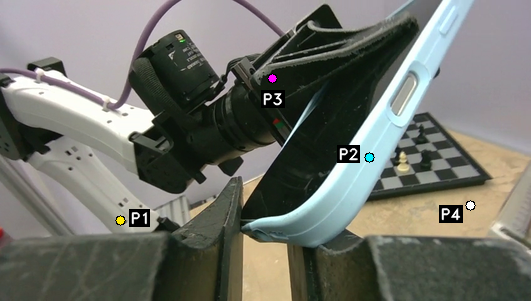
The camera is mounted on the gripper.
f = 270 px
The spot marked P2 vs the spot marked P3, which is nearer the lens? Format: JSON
{"result": "spot marked P2"}
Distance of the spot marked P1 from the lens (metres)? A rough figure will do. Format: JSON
{"result_m": 0.41}
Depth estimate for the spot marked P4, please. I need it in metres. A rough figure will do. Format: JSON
{"result_m": 0.50}
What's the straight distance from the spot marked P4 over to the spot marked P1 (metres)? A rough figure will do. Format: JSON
{"result_m": 0.61}
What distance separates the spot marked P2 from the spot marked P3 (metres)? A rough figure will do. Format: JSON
{"result_m": 0.09}
